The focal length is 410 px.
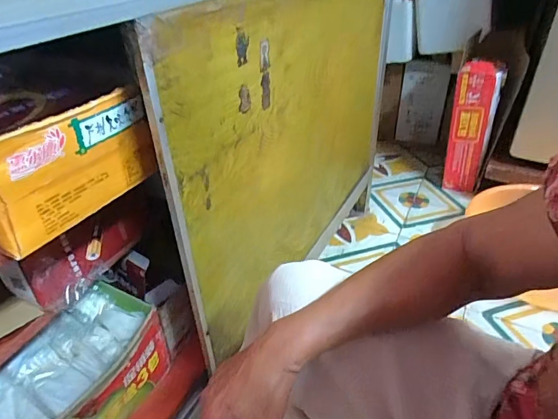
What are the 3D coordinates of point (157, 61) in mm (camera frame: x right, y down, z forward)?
(-111, -136, 378)

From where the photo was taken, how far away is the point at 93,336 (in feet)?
1.902

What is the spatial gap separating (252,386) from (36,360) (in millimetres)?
379

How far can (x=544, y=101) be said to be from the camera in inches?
42.26

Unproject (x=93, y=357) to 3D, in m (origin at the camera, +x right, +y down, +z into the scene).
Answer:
(-0.250, 0.201, 0.557)

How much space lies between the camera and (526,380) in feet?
1.131

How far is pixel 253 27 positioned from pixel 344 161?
84.7 centimetres

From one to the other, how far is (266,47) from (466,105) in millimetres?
867

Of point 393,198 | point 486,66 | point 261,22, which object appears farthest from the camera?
point 393,198

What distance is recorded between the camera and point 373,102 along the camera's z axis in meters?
1.203

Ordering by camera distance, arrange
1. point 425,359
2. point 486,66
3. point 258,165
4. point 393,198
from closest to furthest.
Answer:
point 425,359 → point 258,165 → point 486,66 → point 393,198

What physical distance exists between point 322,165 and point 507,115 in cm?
54.3

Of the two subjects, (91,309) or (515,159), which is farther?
(515,159)

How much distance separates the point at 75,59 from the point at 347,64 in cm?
68.4

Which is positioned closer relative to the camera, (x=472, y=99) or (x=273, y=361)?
(x=273, y=361)

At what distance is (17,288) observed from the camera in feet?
1.656

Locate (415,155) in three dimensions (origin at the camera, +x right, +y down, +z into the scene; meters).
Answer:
(0.529, -0.210, 1.604)

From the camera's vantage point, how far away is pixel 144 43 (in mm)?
357

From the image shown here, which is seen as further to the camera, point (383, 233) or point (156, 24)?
point (383, 233)

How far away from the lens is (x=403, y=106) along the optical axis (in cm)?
157.7

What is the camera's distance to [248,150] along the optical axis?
1.861 feet

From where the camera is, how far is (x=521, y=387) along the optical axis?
1.092 feet

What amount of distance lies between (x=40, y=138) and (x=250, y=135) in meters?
0.273
